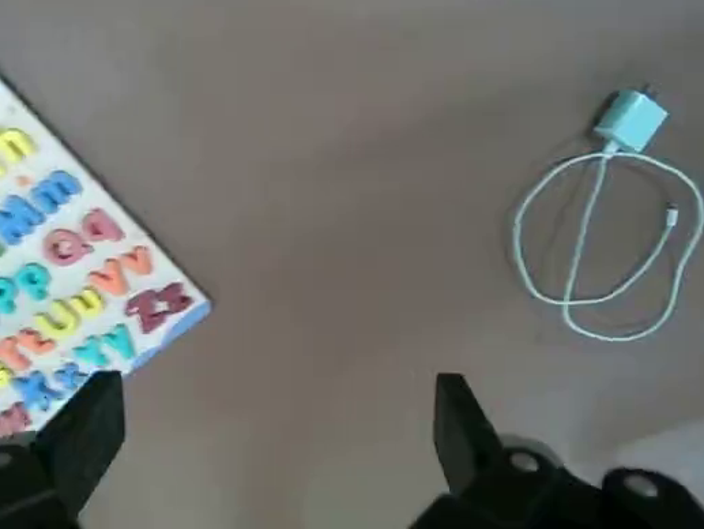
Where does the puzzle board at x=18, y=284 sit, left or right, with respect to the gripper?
Left
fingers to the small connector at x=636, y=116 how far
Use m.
0.45 metres
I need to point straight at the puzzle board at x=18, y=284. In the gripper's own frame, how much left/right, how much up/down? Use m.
0.25 metres left, 0.05 metres down
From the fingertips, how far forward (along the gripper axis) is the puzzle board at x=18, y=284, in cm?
30 centimetres
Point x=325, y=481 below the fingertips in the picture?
Yes
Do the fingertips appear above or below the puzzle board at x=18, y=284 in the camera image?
Below
